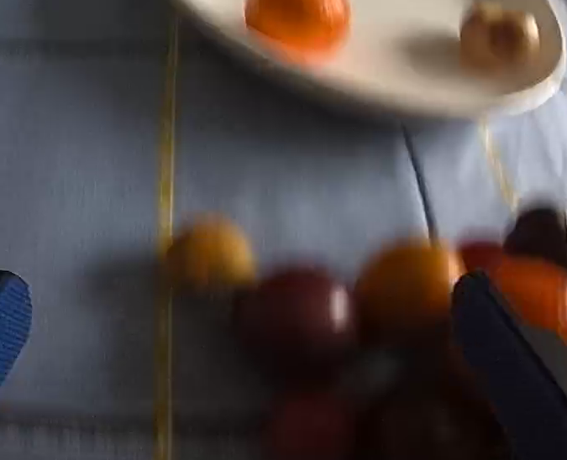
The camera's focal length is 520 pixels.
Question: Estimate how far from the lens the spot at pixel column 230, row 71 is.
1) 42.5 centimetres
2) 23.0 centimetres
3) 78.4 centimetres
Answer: 2

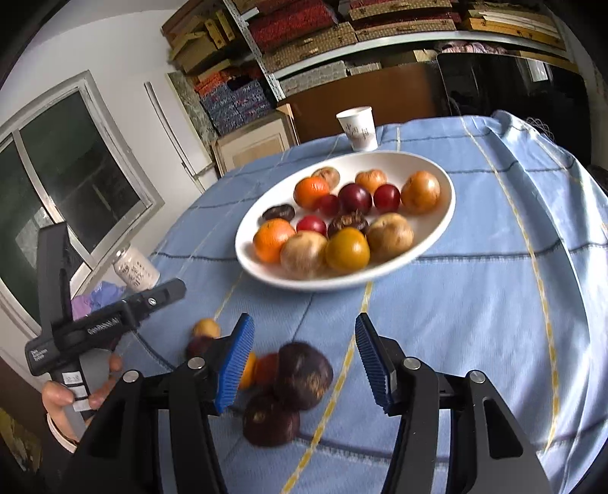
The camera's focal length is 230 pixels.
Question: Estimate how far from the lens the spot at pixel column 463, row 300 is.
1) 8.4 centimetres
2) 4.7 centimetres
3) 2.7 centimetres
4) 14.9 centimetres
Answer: 4

